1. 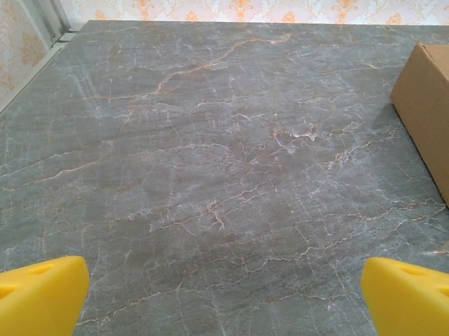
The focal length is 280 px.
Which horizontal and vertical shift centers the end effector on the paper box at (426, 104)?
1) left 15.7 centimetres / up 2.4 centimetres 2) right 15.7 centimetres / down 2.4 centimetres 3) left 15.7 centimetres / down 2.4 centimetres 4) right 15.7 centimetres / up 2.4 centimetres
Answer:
4
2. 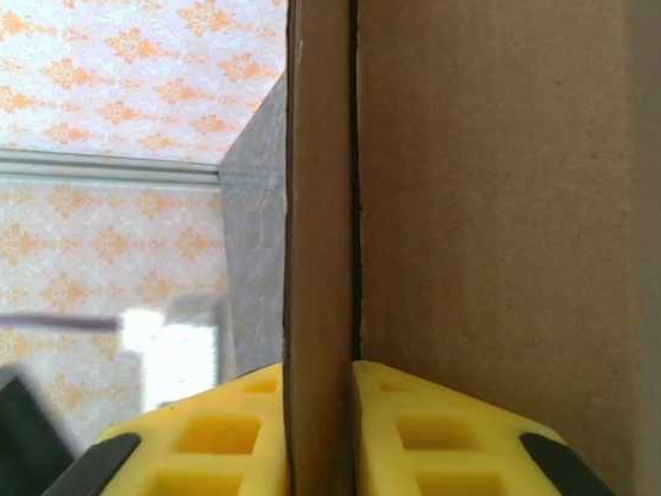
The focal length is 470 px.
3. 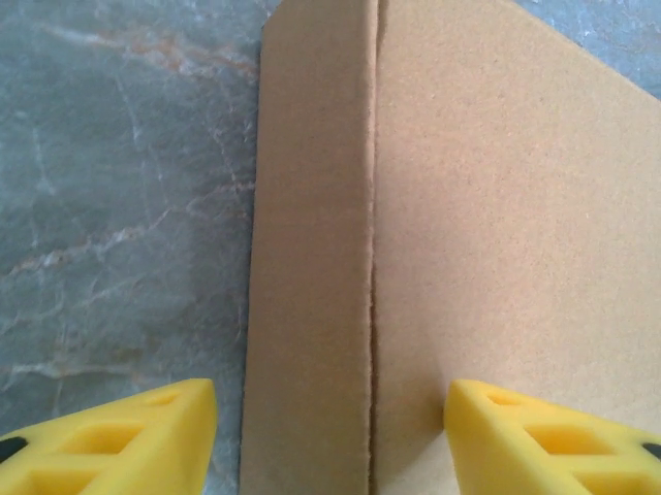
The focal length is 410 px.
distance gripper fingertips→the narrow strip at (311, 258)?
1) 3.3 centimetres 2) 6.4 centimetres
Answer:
1
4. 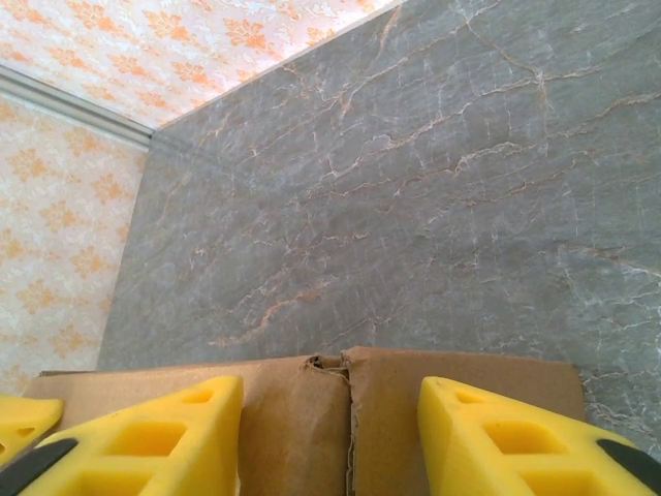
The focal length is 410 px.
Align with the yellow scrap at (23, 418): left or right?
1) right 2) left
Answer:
2
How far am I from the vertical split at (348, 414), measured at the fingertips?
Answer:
1.0 centimetres
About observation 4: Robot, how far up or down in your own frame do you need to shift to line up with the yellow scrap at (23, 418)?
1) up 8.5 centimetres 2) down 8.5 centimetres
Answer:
2
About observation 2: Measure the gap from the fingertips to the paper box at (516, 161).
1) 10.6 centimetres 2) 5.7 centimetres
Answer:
2
